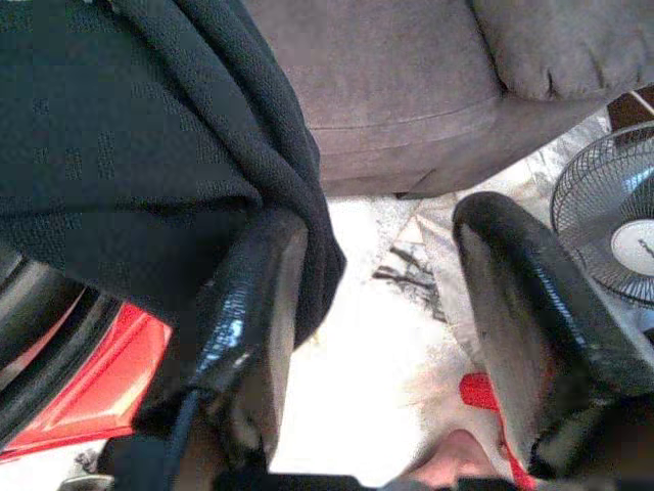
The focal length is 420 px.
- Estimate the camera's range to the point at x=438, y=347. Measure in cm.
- About 82 cm.
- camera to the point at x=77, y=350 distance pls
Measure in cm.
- About 16 cm.
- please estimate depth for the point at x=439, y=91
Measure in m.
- I'd say 0.55 m.
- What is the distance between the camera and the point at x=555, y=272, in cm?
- Roughly 7 cm from the viewpoint.
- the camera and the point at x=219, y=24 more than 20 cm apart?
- No
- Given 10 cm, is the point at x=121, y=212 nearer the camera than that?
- Yes
